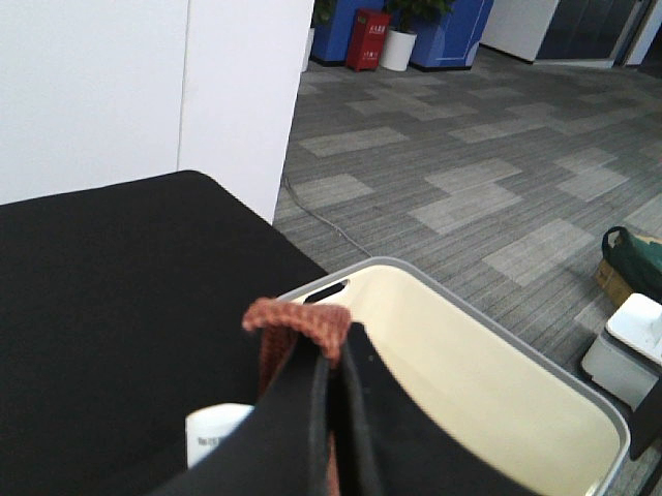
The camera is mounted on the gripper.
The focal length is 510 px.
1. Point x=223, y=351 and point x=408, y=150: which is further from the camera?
point x=408, y=150
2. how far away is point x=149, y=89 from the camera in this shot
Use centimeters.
110.4cm
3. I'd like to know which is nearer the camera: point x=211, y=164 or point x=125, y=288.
point x=125, y=288
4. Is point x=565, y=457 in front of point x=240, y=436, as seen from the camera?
no
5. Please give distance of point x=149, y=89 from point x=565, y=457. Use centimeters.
100.3cm
